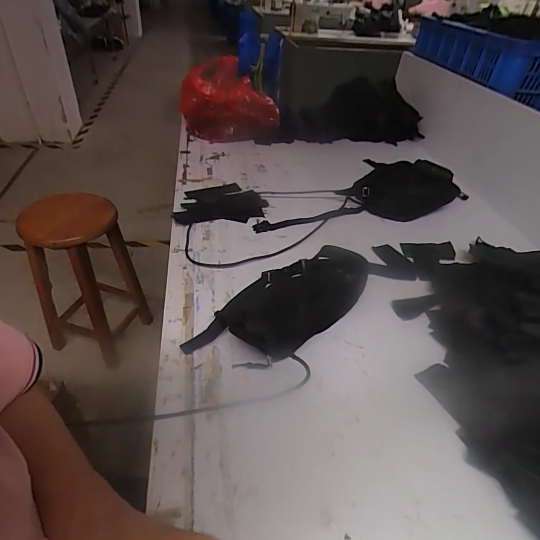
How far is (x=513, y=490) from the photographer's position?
444mm

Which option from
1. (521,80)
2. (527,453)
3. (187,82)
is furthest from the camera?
(187,82)

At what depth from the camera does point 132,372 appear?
1525 mm

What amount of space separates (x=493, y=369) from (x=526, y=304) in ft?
0.401

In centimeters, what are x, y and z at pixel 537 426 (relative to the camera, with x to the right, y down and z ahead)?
(34.0, 20.0, 47.0)

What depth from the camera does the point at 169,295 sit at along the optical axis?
2.191 ft

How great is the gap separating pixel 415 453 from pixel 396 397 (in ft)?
0.274

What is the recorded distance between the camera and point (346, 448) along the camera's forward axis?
48.1 centimetres

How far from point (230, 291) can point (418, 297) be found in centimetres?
35.9

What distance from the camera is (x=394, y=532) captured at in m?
0.406

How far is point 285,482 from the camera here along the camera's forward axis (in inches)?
17.25

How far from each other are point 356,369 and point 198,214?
20.73 inches

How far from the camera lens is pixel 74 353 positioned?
152.4 centimetres

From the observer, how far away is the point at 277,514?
414mm

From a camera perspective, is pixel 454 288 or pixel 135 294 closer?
pixel 454 288

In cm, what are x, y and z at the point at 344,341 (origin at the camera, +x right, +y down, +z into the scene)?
(12.3, 12.0, 60.9)

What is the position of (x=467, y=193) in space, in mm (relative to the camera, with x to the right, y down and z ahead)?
(563, -219, 1060)

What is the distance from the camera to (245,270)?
2.402 feet

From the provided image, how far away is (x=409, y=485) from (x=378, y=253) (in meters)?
0.483

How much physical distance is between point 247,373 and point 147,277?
1680mm

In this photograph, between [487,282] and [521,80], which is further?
[521,80]

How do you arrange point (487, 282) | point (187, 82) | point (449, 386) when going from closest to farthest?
point (449, 386)
point (487, 282)
point (187, 82)

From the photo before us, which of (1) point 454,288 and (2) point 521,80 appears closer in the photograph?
(1) point 454,288
